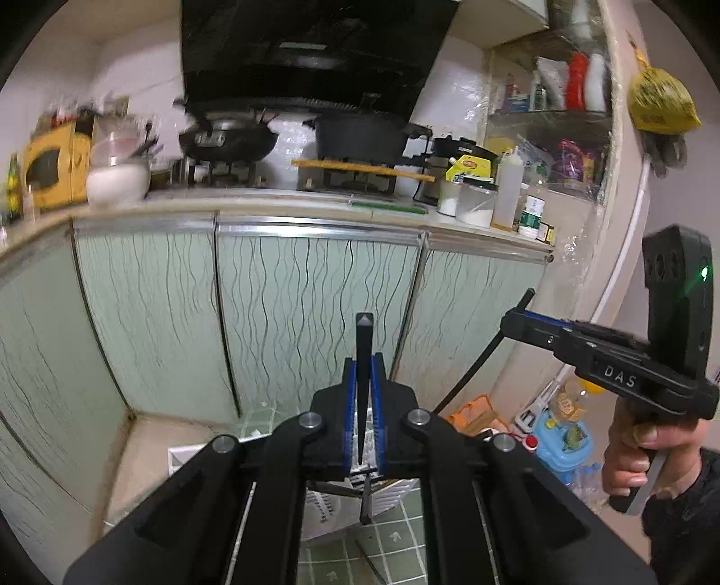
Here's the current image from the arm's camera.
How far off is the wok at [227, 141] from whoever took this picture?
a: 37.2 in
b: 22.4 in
b: 22.4 in

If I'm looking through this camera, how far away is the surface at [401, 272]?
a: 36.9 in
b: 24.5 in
b: 24.5 in

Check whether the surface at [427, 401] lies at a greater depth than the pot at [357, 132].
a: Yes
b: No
a: Yes

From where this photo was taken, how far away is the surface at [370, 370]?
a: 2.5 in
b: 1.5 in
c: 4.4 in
c: 4.4 in

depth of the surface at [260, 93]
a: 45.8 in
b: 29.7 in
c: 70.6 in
b: 29.7 in

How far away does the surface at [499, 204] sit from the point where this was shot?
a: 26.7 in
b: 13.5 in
a: 26.7 in

